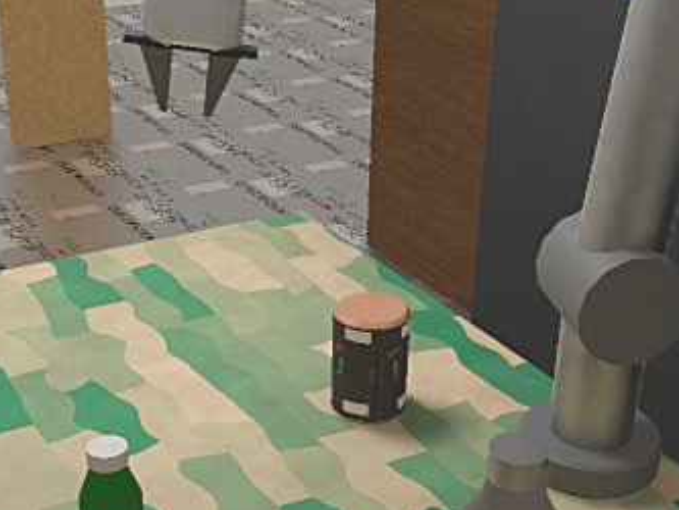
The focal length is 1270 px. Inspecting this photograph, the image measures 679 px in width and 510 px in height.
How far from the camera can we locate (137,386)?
1.279 metres

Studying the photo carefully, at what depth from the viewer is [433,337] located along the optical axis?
1391 millimetres

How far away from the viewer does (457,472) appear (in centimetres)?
114.9

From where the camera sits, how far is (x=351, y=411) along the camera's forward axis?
1216 mm

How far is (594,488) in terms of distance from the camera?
1106 mm

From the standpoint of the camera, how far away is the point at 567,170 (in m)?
1.713
